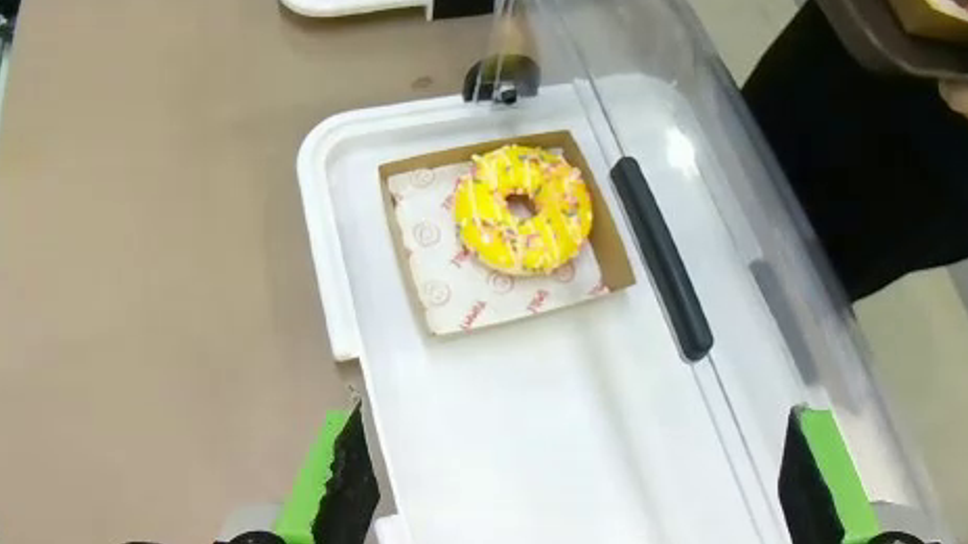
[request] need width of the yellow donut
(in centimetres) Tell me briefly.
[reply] Approximately 9.1cm.
